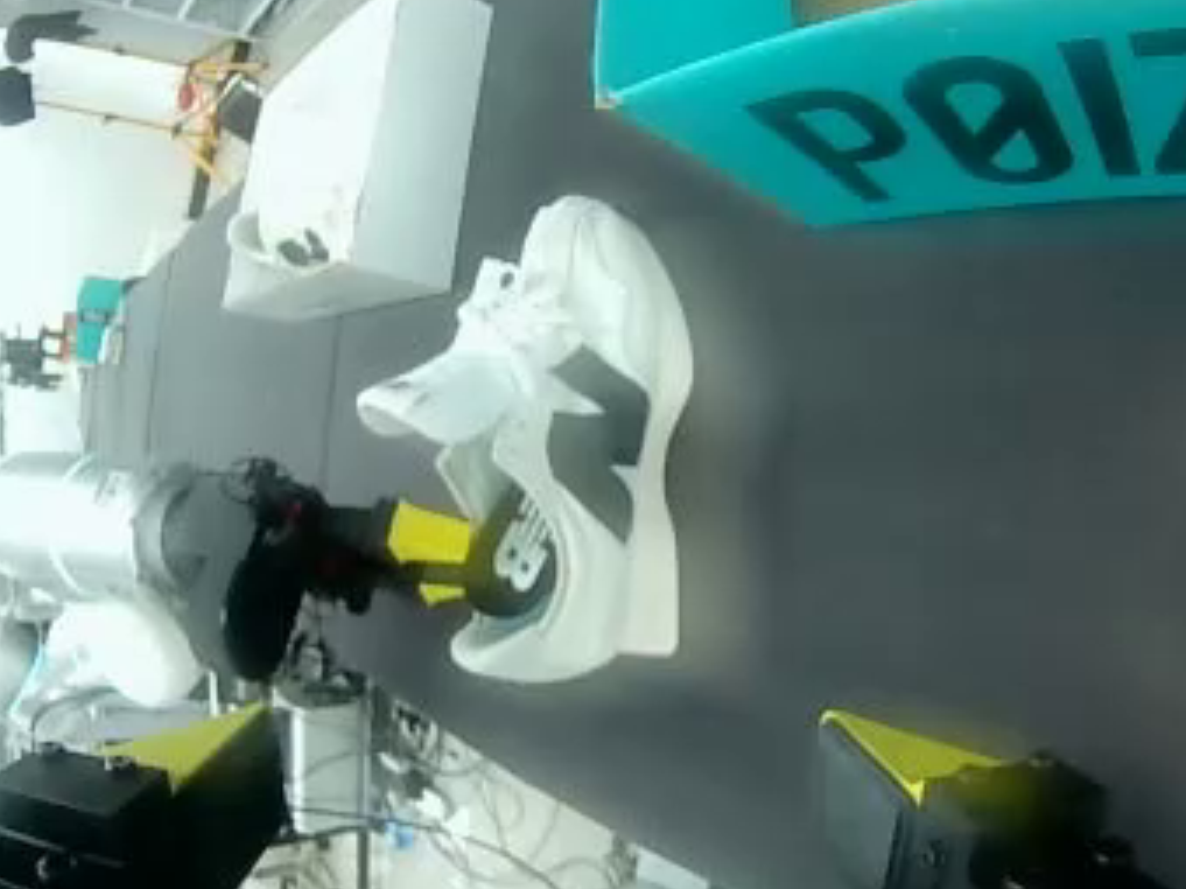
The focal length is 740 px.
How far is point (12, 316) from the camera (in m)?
3.605
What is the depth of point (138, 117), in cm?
405.3
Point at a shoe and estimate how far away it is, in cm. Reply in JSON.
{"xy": [554, 404], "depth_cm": 39.0}
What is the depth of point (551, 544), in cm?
39.2
